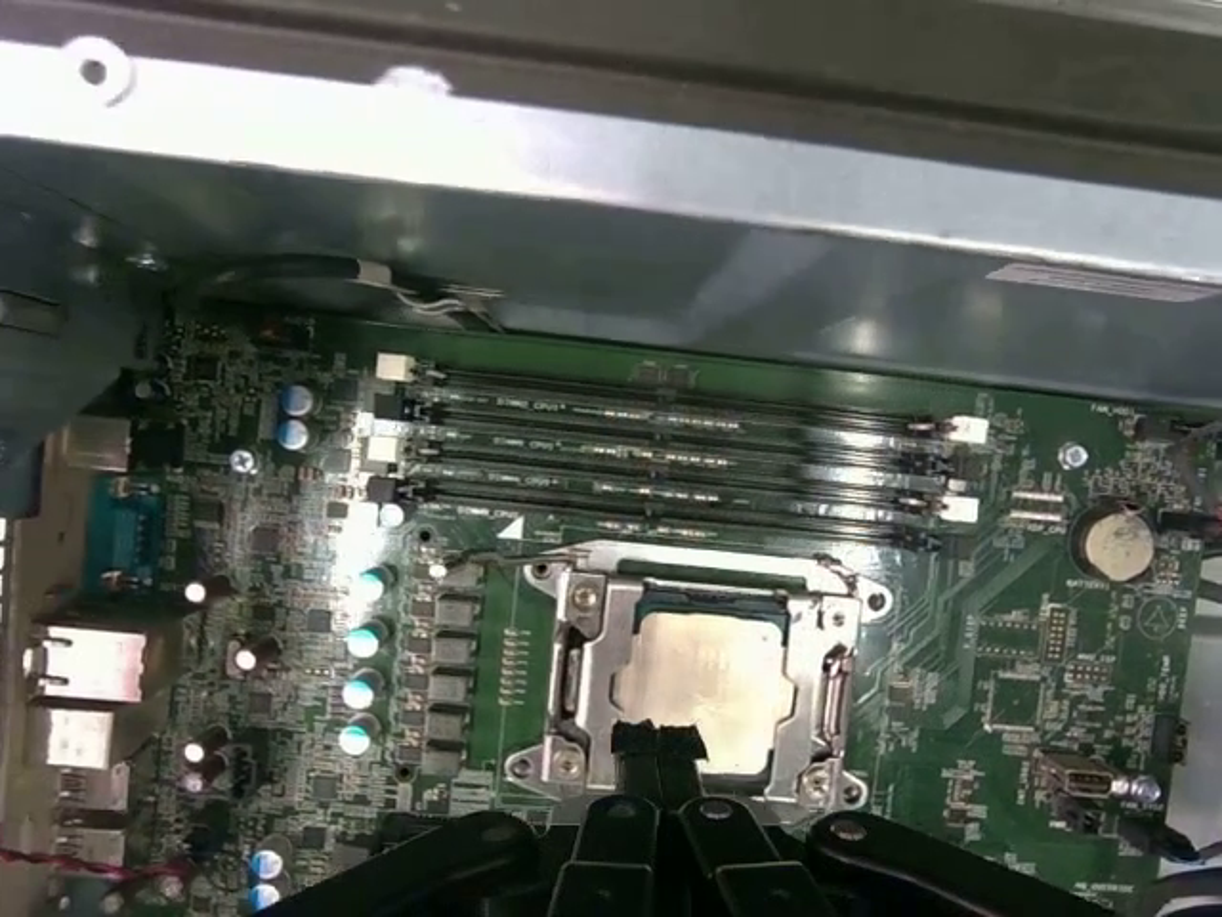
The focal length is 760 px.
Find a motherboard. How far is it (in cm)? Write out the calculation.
Pixel: (405, 558)
Endpoints: (72, 608), (1187, 629)
Size in pixels = √((1187 - 72)² + (629 - 608)²) = 1115 px
True size ≈ 30.4 cm
Distance from the camera = focal length × true size / size in pixels = 760 × 30.4 / 1115 = 20.7 cm
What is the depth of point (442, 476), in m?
0.204
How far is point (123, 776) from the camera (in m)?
0.190
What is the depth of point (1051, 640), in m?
0.217
